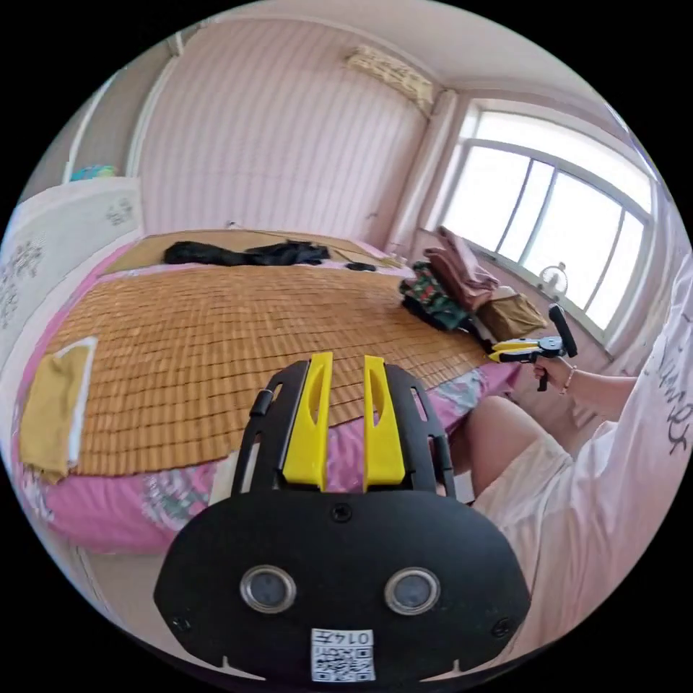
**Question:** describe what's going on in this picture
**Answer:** a fisheye view of a bedroom where a person sits by a bed with clothes laid out on it, with a yellow-jawed gripper in the foreground and another in their hand.

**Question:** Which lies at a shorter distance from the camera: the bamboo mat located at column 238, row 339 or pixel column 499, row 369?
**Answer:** bamboo mat located at column 238, row 339

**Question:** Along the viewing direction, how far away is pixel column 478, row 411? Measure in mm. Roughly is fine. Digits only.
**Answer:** 490

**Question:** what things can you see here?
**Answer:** a bed with a slatted mat, some folded and loose clothes, a window, curtains, a striped wall, and two yellow-and-black grippers, one held by a person.

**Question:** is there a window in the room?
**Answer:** yes, there is

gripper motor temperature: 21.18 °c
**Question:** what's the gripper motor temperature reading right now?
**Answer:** 21.18 °c

